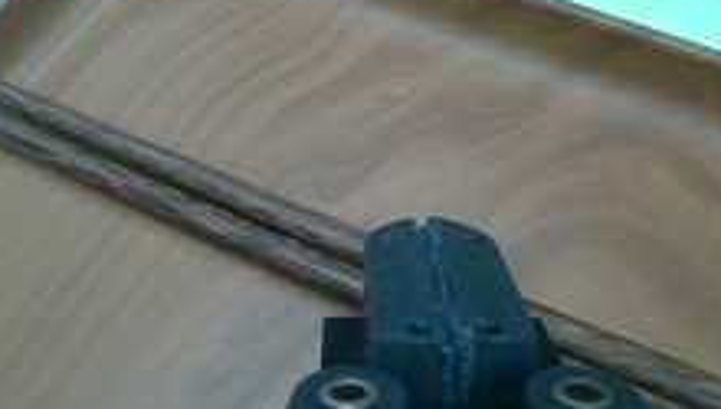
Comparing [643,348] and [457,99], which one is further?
[457,99]

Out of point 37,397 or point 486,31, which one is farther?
point 486,31

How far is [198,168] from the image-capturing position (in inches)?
5.21

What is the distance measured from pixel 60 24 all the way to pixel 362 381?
0.117 m

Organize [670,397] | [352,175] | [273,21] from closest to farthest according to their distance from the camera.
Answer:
[670,397]
[352,175]
[273,21]

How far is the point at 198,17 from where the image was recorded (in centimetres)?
15.2

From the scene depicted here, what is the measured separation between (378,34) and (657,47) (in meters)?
0.054

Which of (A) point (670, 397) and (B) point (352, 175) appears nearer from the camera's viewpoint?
(A) point (670, 397)

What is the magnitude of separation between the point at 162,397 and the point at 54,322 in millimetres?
24

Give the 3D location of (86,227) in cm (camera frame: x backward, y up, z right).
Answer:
(-12.7, -0.4, -4.9)

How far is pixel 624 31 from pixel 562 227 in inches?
1.54

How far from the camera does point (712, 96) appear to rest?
132 millimetres

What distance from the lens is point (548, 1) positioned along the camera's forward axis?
0.136 metres

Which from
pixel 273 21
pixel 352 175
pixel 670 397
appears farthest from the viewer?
pixel 273 21

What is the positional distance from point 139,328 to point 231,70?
0.056m

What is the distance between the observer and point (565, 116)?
13.7 cm

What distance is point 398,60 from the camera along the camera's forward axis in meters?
0.145

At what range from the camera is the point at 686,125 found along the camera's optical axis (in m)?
0.134

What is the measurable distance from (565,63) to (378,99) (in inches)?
1.45

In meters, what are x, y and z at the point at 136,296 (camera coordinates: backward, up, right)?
(-0.120, -0.016, -0.038)

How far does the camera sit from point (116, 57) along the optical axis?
0.147 m

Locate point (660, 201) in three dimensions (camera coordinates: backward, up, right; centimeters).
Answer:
(-12.7, 0.0, 5.3)

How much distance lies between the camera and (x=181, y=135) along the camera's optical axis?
5.38 inches
